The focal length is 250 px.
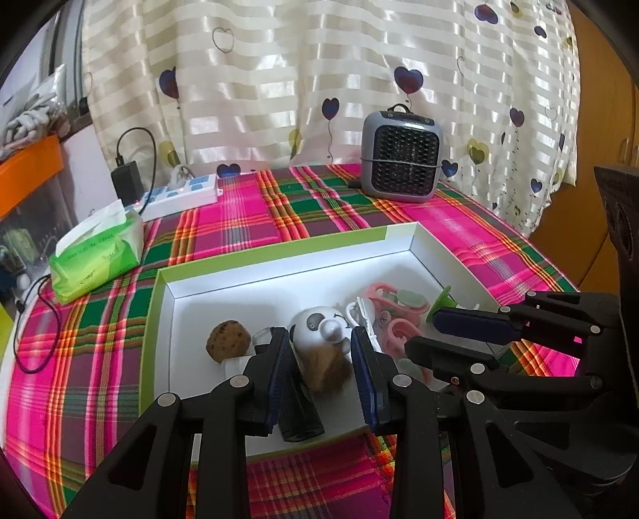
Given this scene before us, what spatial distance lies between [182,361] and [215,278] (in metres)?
0.072

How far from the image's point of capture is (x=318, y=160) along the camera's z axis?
0.466 m

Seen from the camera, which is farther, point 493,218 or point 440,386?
point 493,218

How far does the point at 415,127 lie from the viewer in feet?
0.885

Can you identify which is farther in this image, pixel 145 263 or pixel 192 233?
pixel 192 233

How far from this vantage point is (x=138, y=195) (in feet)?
0.999

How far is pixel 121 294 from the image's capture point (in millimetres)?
195

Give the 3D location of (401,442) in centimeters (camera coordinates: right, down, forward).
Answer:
(2.4, 5.0, 5.6)

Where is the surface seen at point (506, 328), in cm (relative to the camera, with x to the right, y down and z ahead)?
(10.3, 3.2, 10.4)

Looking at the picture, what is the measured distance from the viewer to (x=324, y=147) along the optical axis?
0.446m

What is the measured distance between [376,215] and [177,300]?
0.254m

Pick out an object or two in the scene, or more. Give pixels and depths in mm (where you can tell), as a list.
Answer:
- white power strip (180,196): 312 mm
- green tissue pack (98,252)
- brown ball (229,340): 139 mm
- black charger (128,182): 278 mm
- grey mini fan (401,158): 299 mm
- shallow white box (280,276): 209 mm

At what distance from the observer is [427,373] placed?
13.5 centimetres

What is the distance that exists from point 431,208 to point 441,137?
0.111m

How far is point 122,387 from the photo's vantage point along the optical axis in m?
0.124

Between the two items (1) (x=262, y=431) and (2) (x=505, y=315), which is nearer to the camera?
(1) (x=262, y=431)

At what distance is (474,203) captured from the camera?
1.225 ft

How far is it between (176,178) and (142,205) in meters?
0.071
